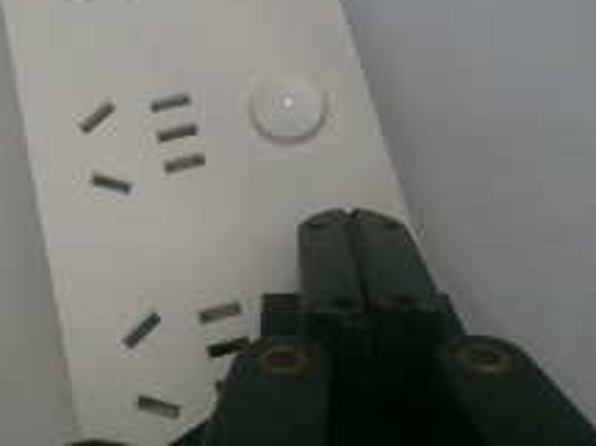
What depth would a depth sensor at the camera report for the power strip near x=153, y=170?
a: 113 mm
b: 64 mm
a

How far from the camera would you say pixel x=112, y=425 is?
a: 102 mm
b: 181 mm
a

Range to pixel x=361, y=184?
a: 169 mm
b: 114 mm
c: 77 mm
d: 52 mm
b

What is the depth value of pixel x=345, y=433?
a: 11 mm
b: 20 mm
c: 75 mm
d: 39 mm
c

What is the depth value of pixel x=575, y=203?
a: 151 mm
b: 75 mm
a

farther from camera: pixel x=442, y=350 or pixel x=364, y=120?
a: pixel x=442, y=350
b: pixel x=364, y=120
b

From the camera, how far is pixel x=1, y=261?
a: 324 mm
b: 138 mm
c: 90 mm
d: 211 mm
b

